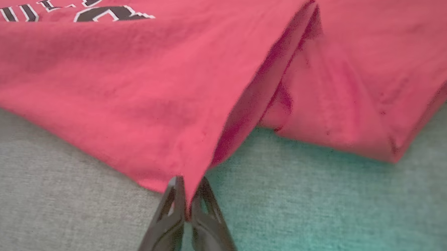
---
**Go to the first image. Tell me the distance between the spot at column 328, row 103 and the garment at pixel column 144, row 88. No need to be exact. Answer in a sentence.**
The estimated distance from the garment at pixel column 144, row 88 to the spot at column 328, row 103 is 0.08 meters.

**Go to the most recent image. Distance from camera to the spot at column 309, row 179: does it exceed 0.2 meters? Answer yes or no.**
no

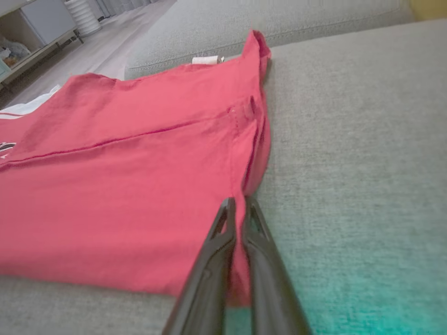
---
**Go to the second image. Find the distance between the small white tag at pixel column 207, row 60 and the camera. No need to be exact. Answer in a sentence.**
The small white tag at pixel column 207, row 60 appears at a camera distance of 0.24 meters.

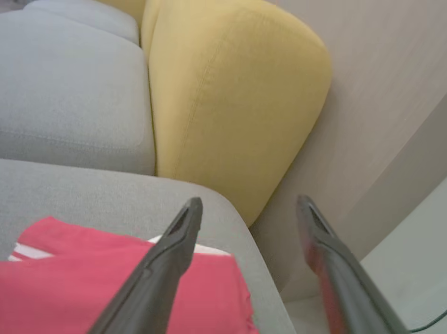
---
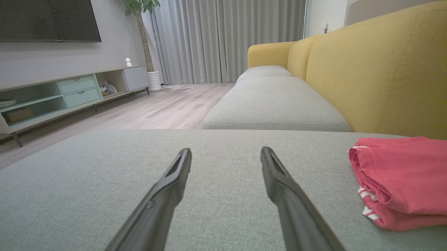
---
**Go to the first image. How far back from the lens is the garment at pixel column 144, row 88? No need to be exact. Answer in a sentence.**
Looking through the camera, the garment at pixel column 144, row 88 is about 0.13 meters away.

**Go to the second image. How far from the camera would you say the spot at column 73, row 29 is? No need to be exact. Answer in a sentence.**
In camera coordinates, the spot at column 73, row 29 has a depth of 2.49 meters.

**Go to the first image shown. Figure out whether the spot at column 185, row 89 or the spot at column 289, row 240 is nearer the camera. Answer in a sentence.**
Of the spot at column 289, row 240 and the spot at column 185, row 89, nearest the camera position is the spot at column 289, row 240.

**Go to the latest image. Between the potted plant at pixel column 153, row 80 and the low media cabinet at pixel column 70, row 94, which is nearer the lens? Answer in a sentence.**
Between the low media cabinet at pixel column 70, row 94 and the potted plant at pixel column 153, row 80, the one that comes first in depth is the low media cabinet.

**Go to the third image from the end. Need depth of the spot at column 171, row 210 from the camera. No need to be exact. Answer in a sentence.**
The depth at the spot at column 171, row 210 is 0.11 meters.

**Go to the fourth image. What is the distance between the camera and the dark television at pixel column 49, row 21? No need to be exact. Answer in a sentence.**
The depth at the dark television at pixel column 49, row 21 is 1.72 meters.

